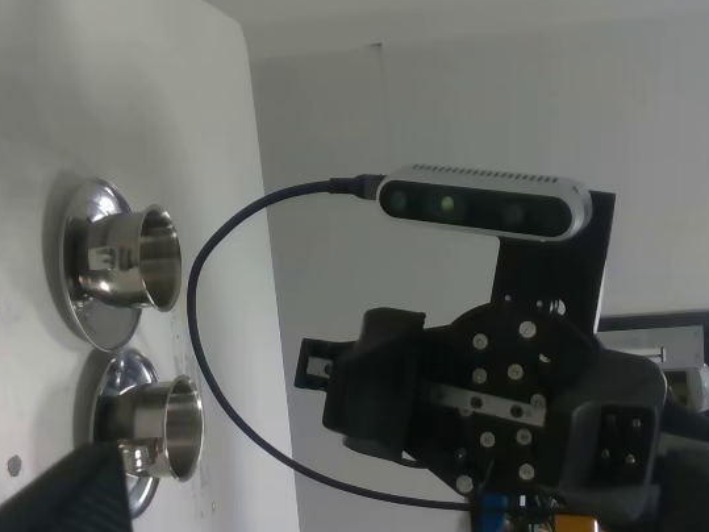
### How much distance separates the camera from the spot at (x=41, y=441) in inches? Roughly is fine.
The spot at (x=41, y=441) sits 17 in from the camera.

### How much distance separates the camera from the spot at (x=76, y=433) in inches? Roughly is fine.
The spot at (x=76, y=433) sits 18 in from the camera.

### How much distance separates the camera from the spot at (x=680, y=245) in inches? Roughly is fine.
The spot at (x=680, y=245) sits 40 in from the camera.

